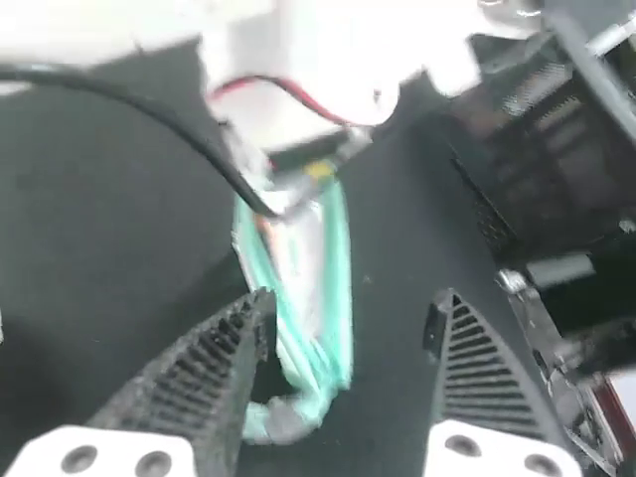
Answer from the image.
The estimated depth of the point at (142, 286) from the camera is 0.338 m.
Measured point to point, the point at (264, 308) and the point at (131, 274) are 0.242 m apart.
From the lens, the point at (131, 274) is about 0.337 m away.
